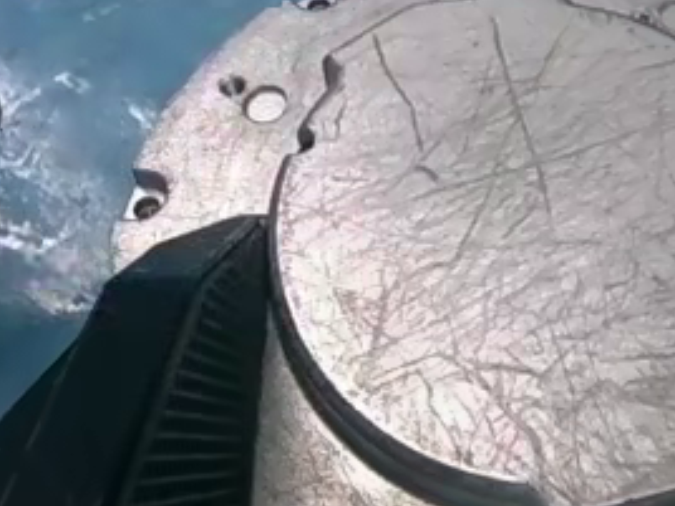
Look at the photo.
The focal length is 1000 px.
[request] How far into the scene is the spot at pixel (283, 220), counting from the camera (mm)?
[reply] 105
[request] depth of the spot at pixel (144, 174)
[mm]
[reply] 118
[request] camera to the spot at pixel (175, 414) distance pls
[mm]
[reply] 76
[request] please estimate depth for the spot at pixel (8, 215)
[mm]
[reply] 166
